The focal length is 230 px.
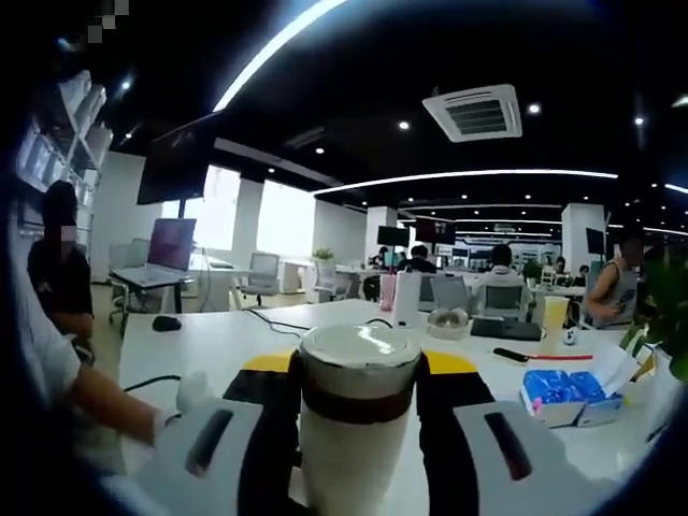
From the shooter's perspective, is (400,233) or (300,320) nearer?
(300,320)

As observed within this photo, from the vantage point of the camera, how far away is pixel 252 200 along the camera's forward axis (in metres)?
4.760

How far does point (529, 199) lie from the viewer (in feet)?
14.165

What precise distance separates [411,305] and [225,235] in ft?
14.722

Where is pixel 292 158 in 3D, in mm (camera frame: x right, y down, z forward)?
(-1348, -1940, 4426)

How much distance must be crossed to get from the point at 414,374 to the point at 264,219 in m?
5.473

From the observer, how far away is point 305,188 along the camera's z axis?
5888 millimetres

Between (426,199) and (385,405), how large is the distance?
632.5 centimetres

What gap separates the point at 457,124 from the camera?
213.3 cm

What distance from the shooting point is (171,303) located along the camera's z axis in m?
1.600

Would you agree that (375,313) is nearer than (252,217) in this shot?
Yes

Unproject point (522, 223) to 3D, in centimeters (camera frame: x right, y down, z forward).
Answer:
(456.3, -73.3, 497.5)

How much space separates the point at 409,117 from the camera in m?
2.682

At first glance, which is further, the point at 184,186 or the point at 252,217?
the point at 252,217

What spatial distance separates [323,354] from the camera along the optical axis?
88 mm

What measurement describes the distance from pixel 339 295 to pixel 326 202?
3447 mm

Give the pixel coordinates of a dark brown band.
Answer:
(358, 407)

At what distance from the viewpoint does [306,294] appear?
435.5 cm
